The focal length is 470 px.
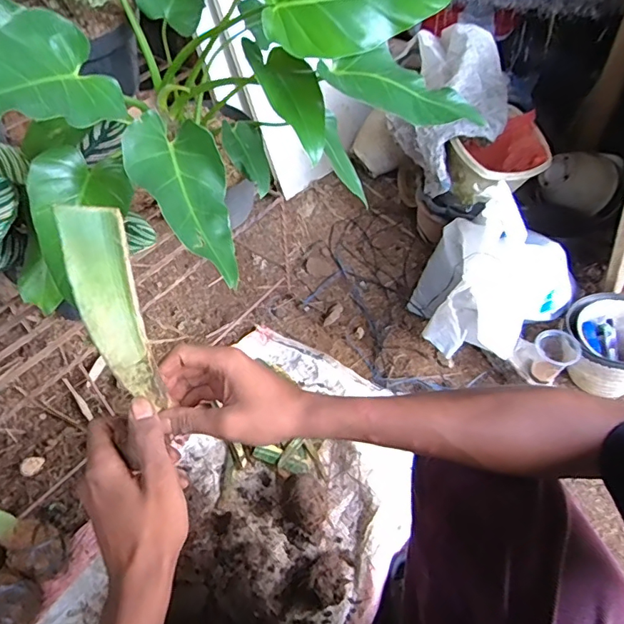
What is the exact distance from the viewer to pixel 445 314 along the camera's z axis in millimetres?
930

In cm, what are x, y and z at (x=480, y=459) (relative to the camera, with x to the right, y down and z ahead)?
(13.1, 11.5, 37.1)

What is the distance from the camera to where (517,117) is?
1.09 meters

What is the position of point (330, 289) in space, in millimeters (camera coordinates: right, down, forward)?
(47, -58, 1224)

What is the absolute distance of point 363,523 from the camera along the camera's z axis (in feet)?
2.64

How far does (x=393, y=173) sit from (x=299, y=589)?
45.87 inches

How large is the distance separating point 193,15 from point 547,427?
70.7cm

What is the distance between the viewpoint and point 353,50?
1.767 feet

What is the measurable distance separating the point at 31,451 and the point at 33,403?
0.13 m

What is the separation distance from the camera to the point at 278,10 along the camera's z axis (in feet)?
1.72

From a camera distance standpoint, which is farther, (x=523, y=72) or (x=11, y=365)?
(x=523, y=72)

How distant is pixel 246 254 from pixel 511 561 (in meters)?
1.03

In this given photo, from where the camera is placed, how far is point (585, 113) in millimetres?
1388

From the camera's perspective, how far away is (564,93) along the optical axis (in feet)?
4.62

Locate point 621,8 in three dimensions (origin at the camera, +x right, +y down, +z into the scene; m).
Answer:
(0.731, -0.716, 1.122)

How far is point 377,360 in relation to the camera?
1.04 m

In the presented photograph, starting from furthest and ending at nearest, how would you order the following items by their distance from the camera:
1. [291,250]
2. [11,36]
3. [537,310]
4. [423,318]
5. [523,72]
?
1. [523,72]
2. [291,250]
3. [423,318]
4. [537,310]
5. [11,36]

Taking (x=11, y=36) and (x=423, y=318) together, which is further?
(x=423, y=318)

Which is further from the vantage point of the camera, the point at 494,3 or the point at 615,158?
the point at 494,3

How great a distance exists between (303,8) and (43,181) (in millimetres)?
349

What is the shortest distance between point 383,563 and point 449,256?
58.8 cm

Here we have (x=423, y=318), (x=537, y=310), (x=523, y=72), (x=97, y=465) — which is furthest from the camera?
(x=523, y=72)

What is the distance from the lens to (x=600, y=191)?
1.18m
